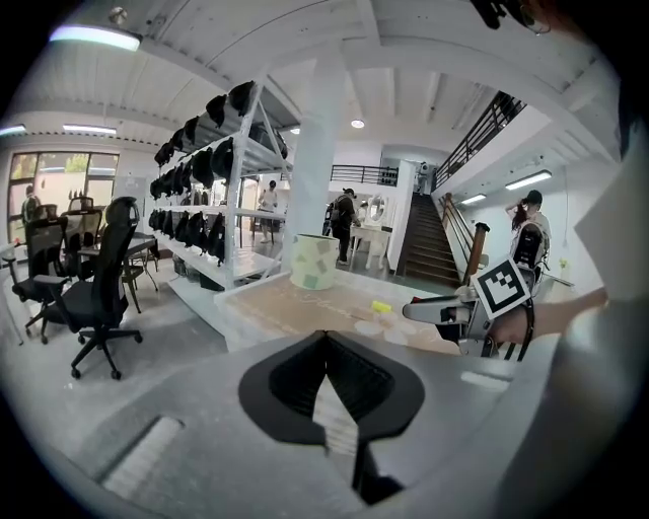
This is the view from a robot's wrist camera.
(1) Camera-to-pixel (353, 162) range? Reply in plain English.
Solution: The range from the camera to pixel (353, 162) is 5.65 meters.
(2) Estimate how far from the lens pixel (325, 271) is. Reply in plain English.
Solution: Pixel (325, 271) lies at roughly 0.54 meters from the camera.
(3) What's the camera depth reading for pixel (359, 231)? Reply in plain English.
Solution: In camera coordinates, pixel (359, 231) has a depth of 3.15 meters.
(4) Which one is deeper in the image, pixel (452, 336) or pixel (416, 128)? Reply in plain English.
Solution: Of pixel (416, 128) and pixel (452, 336), the more remote from the camera is pixel (416, 128).
(5) ok so pixel (401, 207) and pixel (301, 354), which one is further away from the camera in this shot
Reply in plain English.
Solution: Given pixel (401, 207) and pixel (301, 354), the farther one from the lens is pixel (401, 207).
(6) What is the direct line distance between pixel (401, 207) and pixel (359, 231)? Reply in plain English.
Solution: The vector from pixel (401, 207) to pixel (359, 231) has a length of 0.98 meters.
